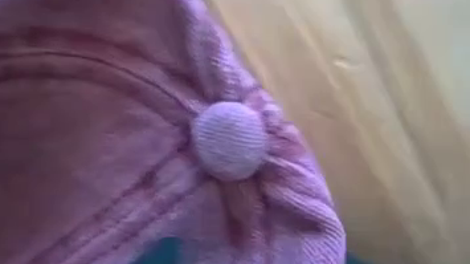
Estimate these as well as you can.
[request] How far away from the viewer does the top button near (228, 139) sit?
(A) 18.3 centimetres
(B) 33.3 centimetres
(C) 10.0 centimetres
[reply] (C) 10.0 centimetres
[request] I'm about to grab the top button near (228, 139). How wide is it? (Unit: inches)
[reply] 0.7 inches
